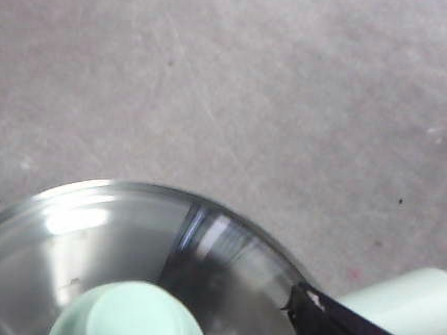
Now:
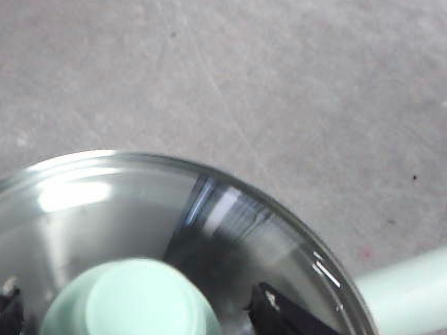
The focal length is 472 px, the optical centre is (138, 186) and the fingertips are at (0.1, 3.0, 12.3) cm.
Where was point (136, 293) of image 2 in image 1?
[131, 313]
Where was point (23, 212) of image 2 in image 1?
[29, 236]
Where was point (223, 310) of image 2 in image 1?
[210, 327]
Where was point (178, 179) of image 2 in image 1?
[172, 207]
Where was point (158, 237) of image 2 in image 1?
[154, 260]
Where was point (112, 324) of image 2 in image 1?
out of view
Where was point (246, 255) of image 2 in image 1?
[235, 278]
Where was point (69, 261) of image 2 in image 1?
[71, 281]
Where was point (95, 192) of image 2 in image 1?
[95, 218]
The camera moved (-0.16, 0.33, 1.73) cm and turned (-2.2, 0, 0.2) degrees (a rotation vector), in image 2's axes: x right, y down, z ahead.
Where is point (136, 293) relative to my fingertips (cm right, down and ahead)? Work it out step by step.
Same point in image 1: (131, 313)
Lens distortion: small
With the camera's turn undone = (131, 313) rotated by (2.2, 0, -0.2) degrees = (131, 294)
Parallax in x = 131 - 136 = -5 px, too small to triangulate
Estimated depth ≈ 11.0 cm
Right of the camera = (x - centre x) * depth / focal length = (136 - 138) * 11.0 / 472 = 0.0 cm
Down from the camera = (y - centre y) * depth / focal length = (293 - 186) * 11.0 / 472 = 2.5 cm
Offset = (right, down, depth) - fingertips = (0.0, 2.5, 11.0) - (0.1, 3.0, 12.3) = (-0.1, -0.5, -1.3) cm
Is that point where the fingertips would close? yes
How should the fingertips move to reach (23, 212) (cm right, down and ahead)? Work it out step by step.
Same point in image 1: (29, 236)
Lens distortion: small
With the camera's turn undone = (29, 236) rotated by (2.2, 0, -0.2) degrees = (30, 218)
Parallax in x = 30 - 23 = 7 px, too small to triangulate
Estimated depth ≈ 16.9 cm
Right of the camera = (x - centre x) * depth / focal length = (23 - 138) * 16.9 / 472 = -4.1 cm
Down from the camera = (y - centre y) * depth / focal length = (212 - 186) * 16.9 / 472 = 0.9 cm
Offset = (right, down, depth) - fingertips = (-4.1, 0.9, 16.9) - (0.1, 3.0, 12.3) = (-4.2, -2.1, 4.6) cm
Is that point where the fingertips would close? no
